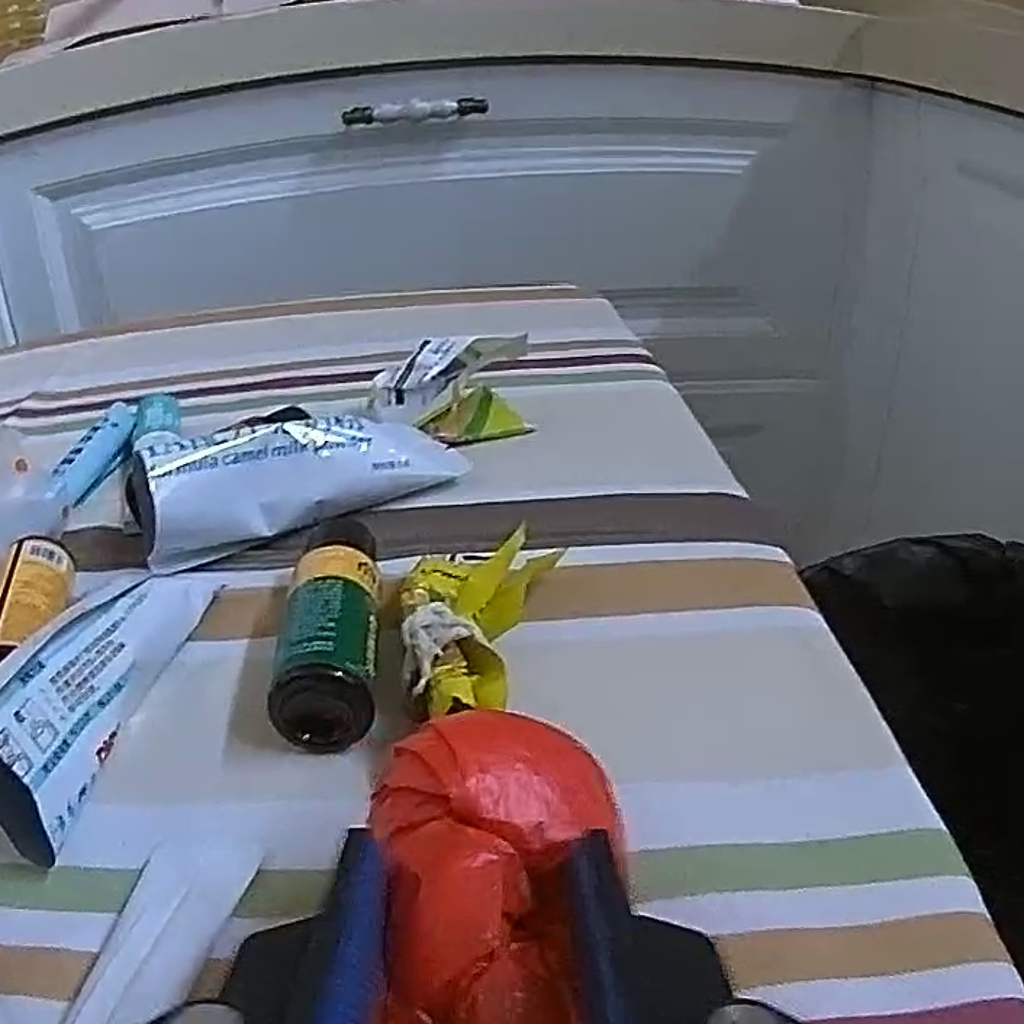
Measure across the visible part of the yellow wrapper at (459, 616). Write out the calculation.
True size ≈ 2.7 cm
Edge pixels: (397, 593), (502, 633)
Size in the image = sqrt((502 - 397)^2 + (633 - 593)^2) = 112 px
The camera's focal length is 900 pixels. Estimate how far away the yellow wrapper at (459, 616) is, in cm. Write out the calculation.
Distance from the camera = focal length * true size / size in the image = 900 * 2.7 / 112 = 21.7 cm
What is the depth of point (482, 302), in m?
0.452
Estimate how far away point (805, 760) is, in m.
0.183
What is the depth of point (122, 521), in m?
0.282
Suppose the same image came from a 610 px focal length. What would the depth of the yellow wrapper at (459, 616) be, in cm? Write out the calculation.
Distance from the camera = focal length * true size / size in the image = 610 * 2.7 / 112 = 14.7 cm
